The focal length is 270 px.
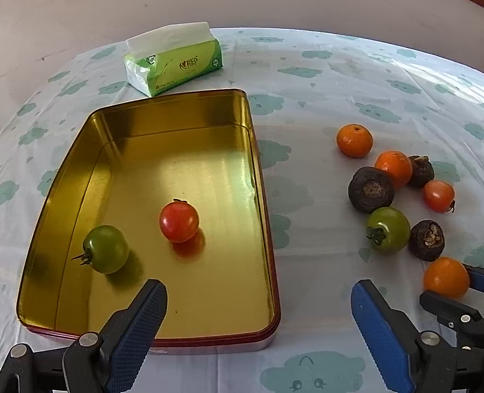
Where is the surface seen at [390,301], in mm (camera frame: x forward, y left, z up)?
(171, -110, -78)

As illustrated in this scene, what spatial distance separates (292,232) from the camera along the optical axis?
21.5 cm

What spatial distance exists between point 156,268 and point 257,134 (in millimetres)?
179

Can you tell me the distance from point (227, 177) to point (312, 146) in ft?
0.325

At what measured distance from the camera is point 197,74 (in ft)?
1.287

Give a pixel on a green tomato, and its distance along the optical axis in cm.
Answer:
[106, 248], 17.8 cm

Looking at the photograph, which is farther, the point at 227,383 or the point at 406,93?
the point at 406,93

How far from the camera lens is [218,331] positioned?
0.167 m

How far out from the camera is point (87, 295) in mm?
183

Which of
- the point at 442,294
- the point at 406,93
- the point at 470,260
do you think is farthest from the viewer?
the point at 406,93

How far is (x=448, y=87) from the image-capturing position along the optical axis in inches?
16.30

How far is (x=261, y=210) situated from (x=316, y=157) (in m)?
0.125

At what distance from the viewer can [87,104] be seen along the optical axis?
0.381 meters

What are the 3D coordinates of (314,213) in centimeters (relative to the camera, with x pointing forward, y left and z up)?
(22.7, -6.2, -1.4)

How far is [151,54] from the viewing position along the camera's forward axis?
335 millimetres

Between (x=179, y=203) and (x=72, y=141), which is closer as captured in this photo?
(x=179, y=203)

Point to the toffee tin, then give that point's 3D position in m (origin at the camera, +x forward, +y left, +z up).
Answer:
(256, 183), at (0.191, -0.010, 0.009)

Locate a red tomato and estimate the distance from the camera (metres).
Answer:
(179, 220), 0.197 metres

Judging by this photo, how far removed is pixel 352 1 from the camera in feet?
2.088

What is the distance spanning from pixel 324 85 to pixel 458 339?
36.5 centimetres
